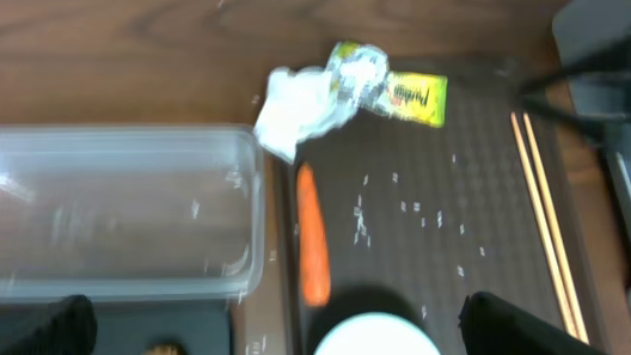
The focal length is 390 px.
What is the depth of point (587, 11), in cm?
40.9
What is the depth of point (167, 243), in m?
0.394
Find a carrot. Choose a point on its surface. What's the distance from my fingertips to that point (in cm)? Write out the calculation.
Where the fingertips would meet: pixel (276, 313), depth ≈ 9.5 cm
Carrot: pixel (313, 246), depth ≈ 37.0 cm
Ahead = object depth − fingertip depth = 37.0 − 9.5 = 27.5 cm
Right of the fingertips ≈ 3.3 cm
Down from the fingertips ≈ 3.4 cm
Total distance = √(ahead² + right² + down²) = √(27.5² + 3.3² + 3.4²) = 27.9 cm
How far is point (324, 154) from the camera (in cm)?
41.5
